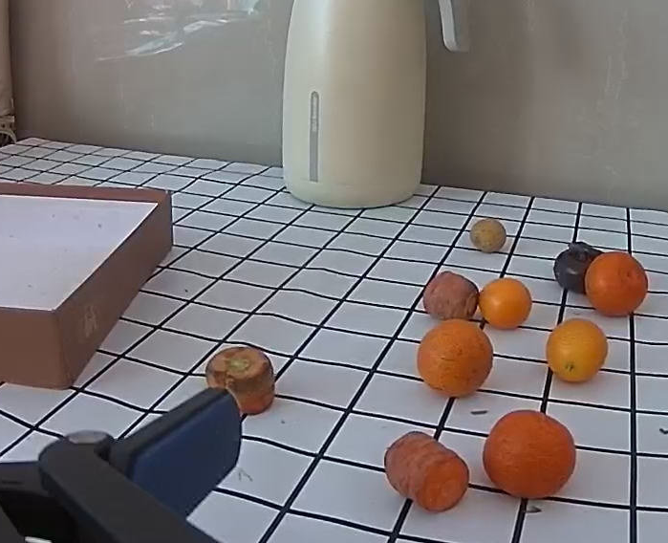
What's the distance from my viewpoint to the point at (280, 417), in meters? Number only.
0.359

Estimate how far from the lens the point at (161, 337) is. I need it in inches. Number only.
17.2

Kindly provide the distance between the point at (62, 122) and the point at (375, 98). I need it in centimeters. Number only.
53.4

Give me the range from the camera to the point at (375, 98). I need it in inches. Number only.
24.4

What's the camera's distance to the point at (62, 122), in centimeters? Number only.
94.2

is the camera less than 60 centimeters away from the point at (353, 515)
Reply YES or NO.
YES

